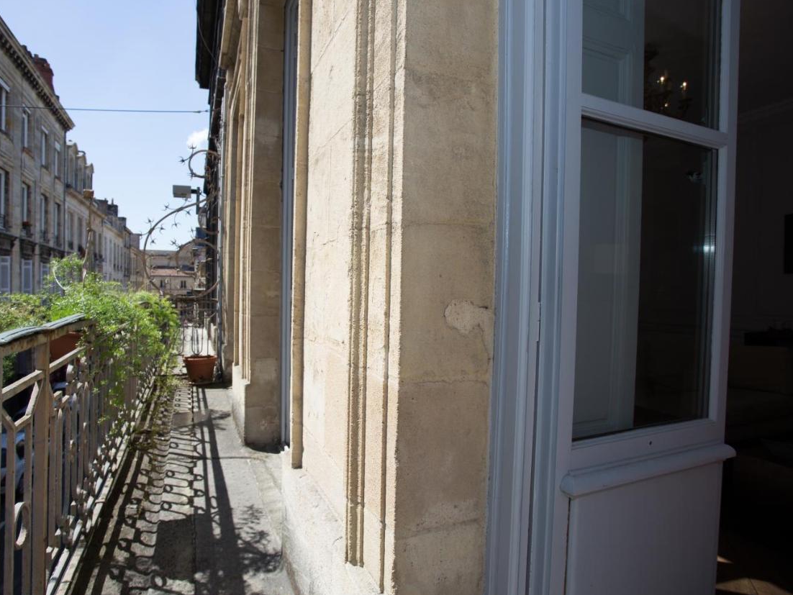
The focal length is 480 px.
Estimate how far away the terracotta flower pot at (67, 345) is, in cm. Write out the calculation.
Edge pixels: (49, 352), (81, 337)
Physical size ≈ 23.7 cm
Size in pixels = √((81 - 49)² + (352 - 337)²) = 35 px
Depth = focal length · physical size / size in pixels = 480 · 23.7 / 35 = 325.0 cm
